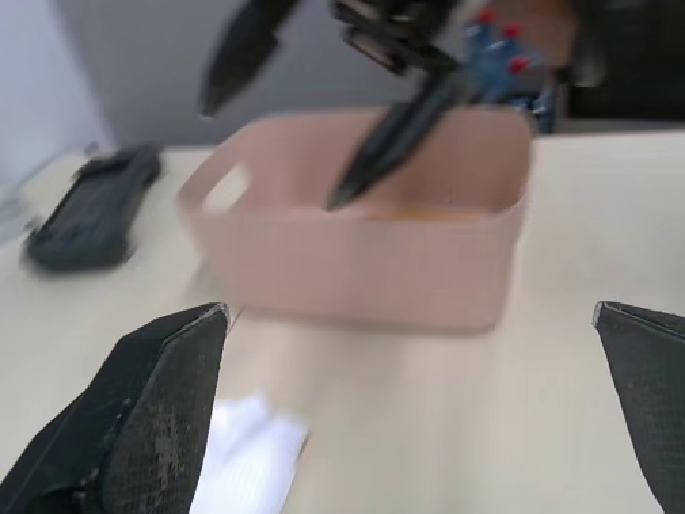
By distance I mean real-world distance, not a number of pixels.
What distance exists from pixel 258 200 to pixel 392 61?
0.270 m

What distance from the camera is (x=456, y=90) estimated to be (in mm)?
205

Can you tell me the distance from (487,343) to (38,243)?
0.415 metres

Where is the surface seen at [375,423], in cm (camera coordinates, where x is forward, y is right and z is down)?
(30.9, 1.9, 9.7)

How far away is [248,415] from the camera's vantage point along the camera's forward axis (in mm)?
325

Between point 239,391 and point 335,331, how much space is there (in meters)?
0.077

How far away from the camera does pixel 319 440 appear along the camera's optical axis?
306mm

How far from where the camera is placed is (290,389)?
0.341 m

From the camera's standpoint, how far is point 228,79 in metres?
0.236

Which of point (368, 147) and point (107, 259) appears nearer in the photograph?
point (368, 147)

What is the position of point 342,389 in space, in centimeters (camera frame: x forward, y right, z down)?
(33.4, 0.0, 8.3)

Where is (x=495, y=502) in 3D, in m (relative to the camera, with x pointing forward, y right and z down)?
(0.256, 0.075, 0.120)

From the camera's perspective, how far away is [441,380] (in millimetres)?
326

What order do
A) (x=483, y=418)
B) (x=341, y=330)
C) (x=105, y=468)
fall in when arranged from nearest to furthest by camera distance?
1. (x=105, y=468)
2. (x=483, y=418)
3. (x=341, y=330)

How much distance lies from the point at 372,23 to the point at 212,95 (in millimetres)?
77

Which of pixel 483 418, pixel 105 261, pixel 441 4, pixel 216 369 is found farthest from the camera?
pixel 105 261

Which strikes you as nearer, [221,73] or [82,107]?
[221,73]

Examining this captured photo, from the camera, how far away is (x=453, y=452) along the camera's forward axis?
0.284 meters

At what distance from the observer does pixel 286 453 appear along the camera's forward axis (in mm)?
299

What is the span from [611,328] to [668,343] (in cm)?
1.8

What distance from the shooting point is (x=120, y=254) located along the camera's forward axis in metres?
0.494

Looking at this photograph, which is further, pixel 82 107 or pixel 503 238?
pixel 82 107
